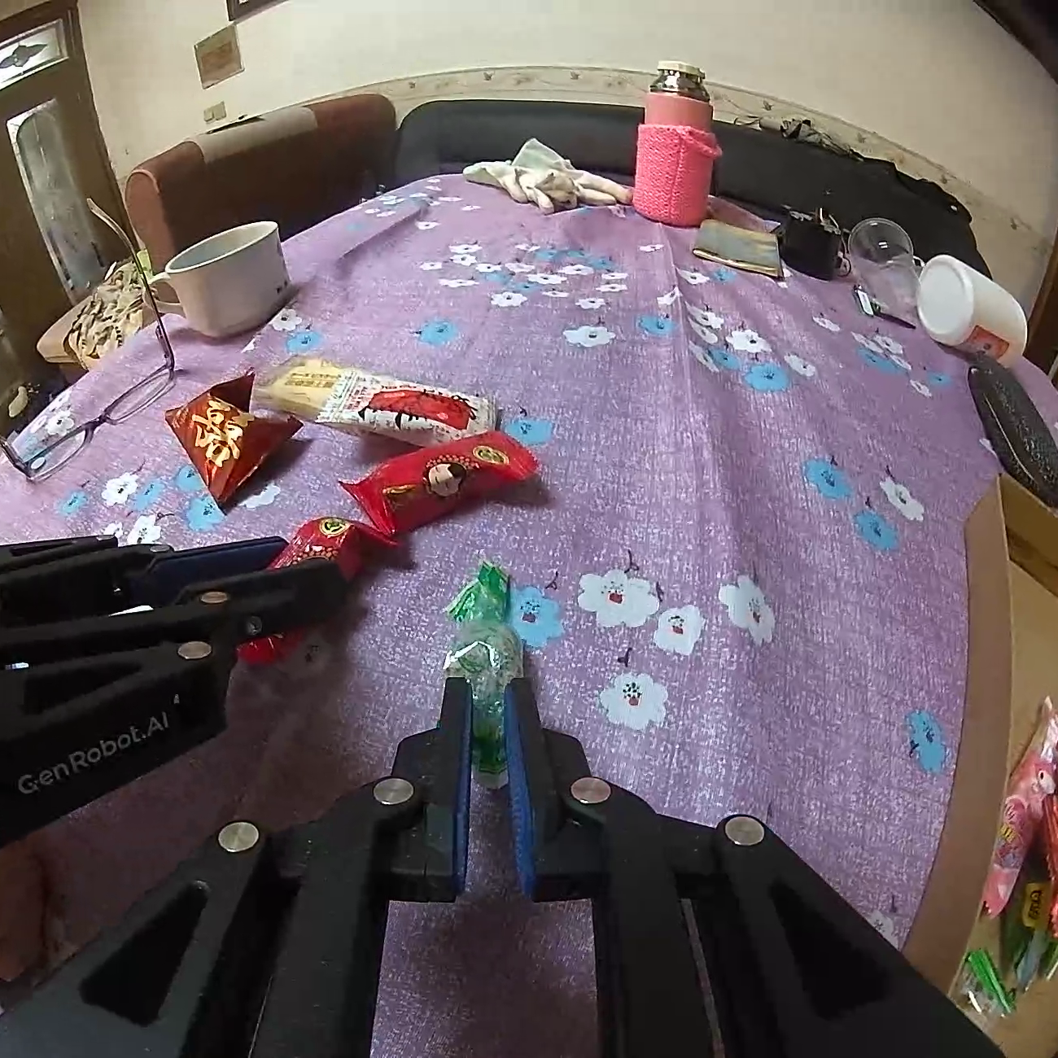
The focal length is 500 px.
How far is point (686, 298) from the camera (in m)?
0.272
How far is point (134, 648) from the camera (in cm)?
8.6
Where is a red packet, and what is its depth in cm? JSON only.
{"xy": [421, 487], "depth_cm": 17.4}
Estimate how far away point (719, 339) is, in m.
0.244
